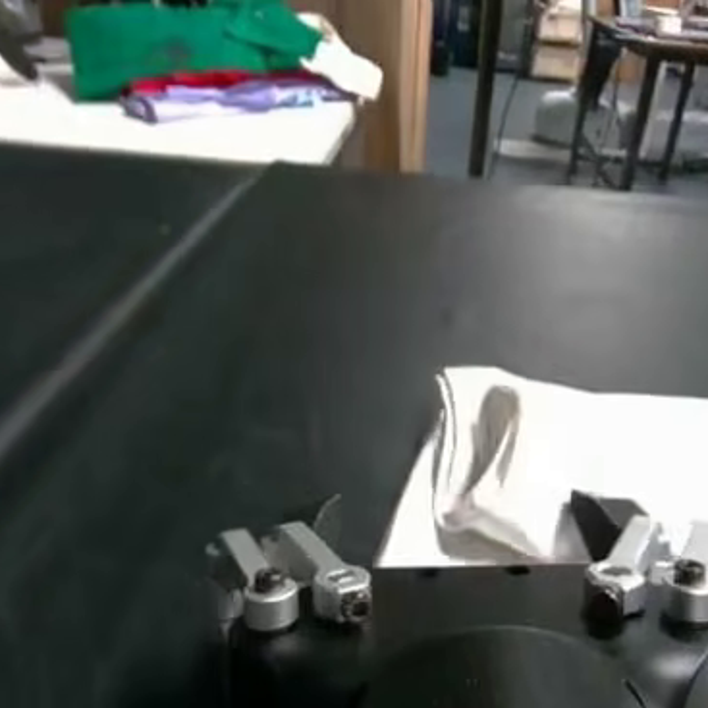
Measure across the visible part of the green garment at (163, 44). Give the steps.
Physical size ~ 28.4 cm
Edge pixels: (72, 54), (314, 30)
Apparent size = sqrt((314 - 72)**2 + (54 - 30)**2) = 243 px
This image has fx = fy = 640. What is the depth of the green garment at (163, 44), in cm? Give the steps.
Depth = focal length * physical size / apparent size = 640 * 28.4 / 243 = 74.8 cm
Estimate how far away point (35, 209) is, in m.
0.438
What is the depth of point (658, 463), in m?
0.270
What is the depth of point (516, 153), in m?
3.585
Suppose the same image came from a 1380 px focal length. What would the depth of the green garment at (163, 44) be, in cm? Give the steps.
Depth = focal length * physical size / apparent size = 1380 * 28.4 / 243 = 161.3 cm
